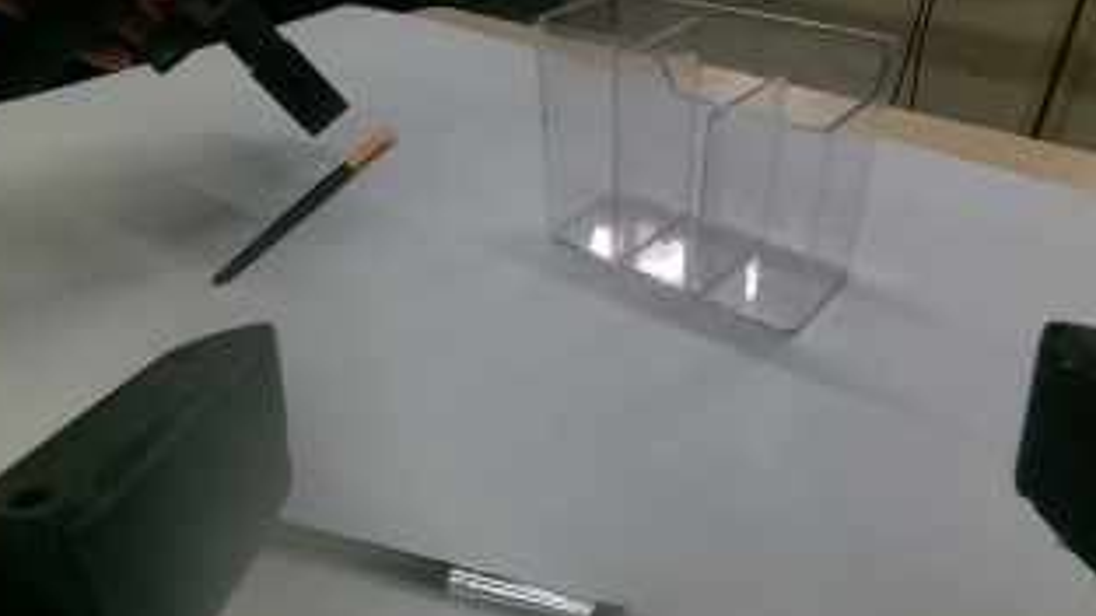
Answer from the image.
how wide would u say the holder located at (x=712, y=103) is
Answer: 13.0 cm
